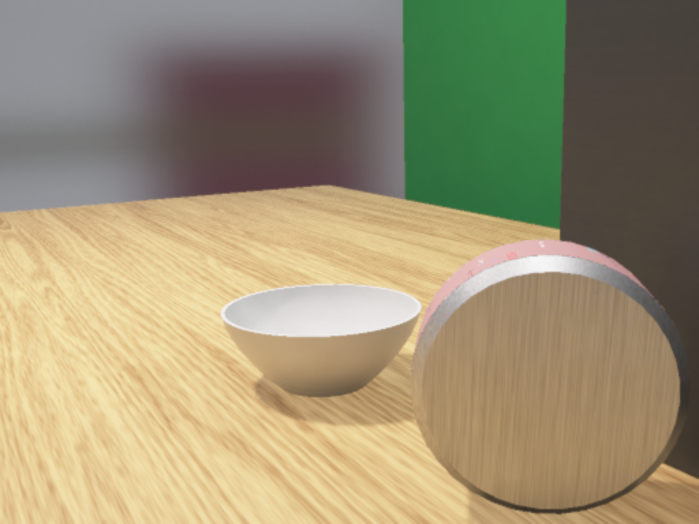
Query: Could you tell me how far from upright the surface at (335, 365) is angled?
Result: 33 deg.
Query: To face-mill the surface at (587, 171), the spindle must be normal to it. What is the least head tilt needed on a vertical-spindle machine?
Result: 90 deg.
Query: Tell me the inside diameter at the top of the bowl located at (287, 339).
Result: 0.090 m.
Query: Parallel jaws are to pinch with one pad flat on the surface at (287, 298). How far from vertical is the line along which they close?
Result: 71 deg.
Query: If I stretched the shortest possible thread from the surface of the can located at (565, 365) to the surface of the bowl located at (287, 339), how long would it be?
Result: 0.055 m.
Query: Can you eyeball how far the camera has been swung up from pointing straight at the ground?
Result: 78 deg.
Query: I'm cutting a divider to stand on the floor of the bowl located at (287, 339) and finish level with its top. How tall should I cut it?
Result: 0.030 m.
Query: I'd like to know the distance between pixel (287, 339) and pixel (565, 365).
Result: 0.129 m.
